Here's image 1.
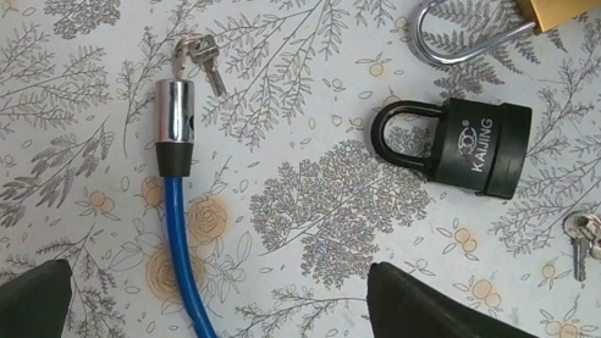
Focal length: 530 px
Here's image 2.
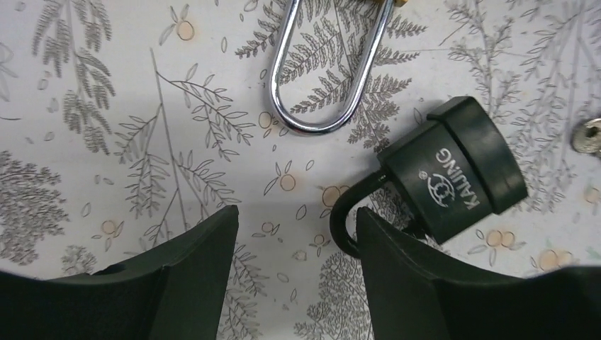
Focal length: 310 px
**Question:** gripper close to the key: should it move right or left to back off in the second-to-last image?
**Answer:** Right.

